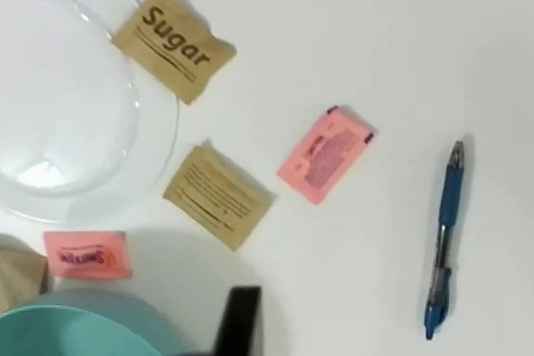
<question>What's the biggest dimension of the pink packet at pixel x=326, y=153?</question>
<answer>around 5.9 cm</answer>
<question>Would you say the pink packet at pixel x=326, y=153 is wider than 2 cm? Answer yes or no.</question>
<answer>Yes</answer>
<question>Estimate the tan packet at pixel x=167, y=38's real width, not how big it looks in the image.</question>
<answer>roughly 5.7 cm</answer>
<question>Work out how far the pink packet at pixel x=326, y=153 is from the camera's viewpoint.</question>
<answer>Somewhere near 43.6 cm.</answer>
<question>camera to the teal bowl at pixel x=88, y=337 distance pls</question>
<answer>Somewhere near 52.1 cm.</answer>
